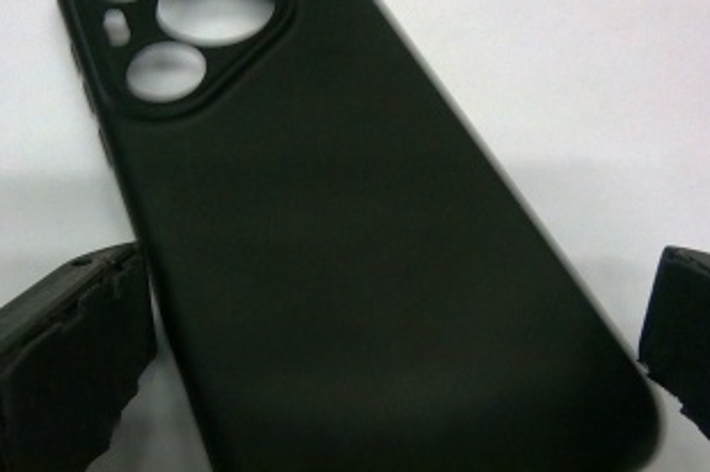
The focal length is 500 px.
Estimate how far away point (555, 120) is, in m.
0.129
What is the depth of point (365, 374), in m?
0.088
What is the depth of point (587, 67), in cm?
13.9
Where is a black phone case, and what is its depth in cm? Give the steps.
Location: (346, 255)
Endpoints: (159, 295), (502, 179)
Apparent span = √((502 - 159)² + (295 - 179)²) = 362 px
True span ≈ 7.3 cm
Distance = focal length · true span / apparent span = 500 · 7.3 / 362 = 10.1 cm
